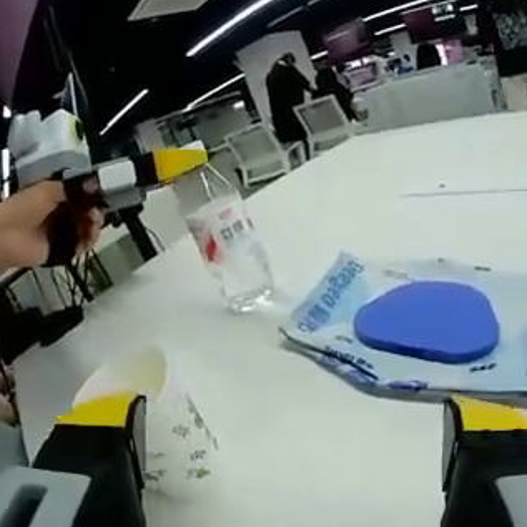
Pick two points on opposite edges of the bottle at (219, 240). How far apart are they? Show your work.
Actual size ~ 5.5 cm
Edges: (200, 250), (251, 226)
Apparent size = sqrt((251 - 200)**2 + (250 - 226)**2) = 56 px
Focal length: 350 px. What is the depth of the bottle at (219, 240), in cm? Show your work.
Distance = focal length * actual size / apparent size = 350 * 5.5 / 56 = 34.4 cm
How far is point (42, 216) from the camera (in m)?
0.25
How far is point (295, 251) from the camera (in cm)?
45.7
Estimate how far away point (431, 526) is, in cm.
11.3
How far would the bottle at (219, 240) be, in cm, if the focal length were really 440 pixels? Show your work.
Distance = focal length * actual size / apparent size = 440 * 5.5 / 56 = 43.2 cm
